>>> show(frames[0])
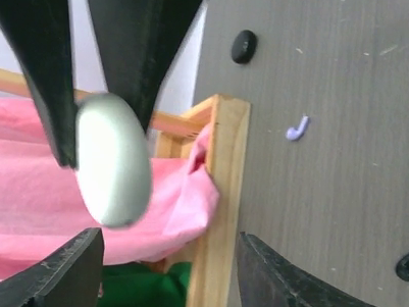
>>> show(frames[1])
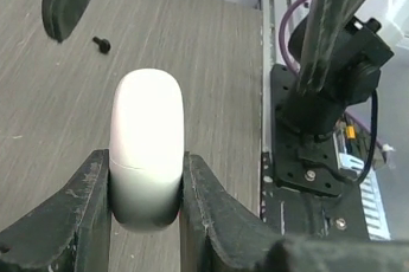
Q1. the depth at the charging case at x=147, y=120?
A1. ~12.3 centimetres

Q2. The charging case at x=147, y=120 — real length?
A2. ~4.5 centimetres

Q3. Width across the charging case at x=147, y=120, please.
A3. ~2.0 centimetres

